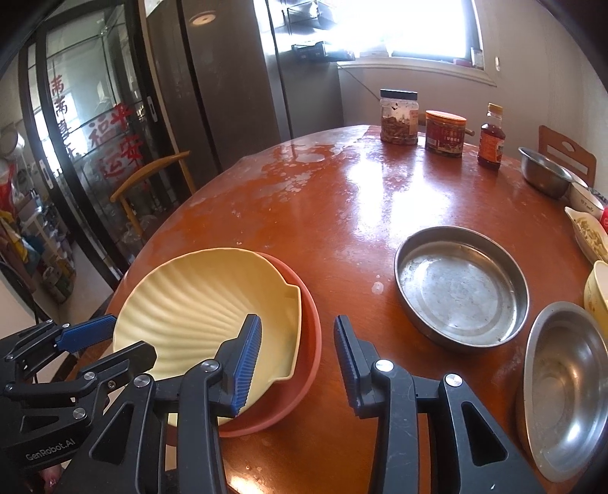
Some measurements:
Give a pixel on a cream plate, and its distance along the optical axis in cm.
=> (201, 304), 18.7 cm
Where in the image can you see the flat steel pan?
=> (460, 285)
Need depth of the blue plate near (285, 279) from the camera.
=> I can't answer that: there isn't a blue plate in the photo.
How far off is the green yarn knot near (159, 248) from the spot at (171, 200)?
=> This photo doesn't show any green yarn knot.
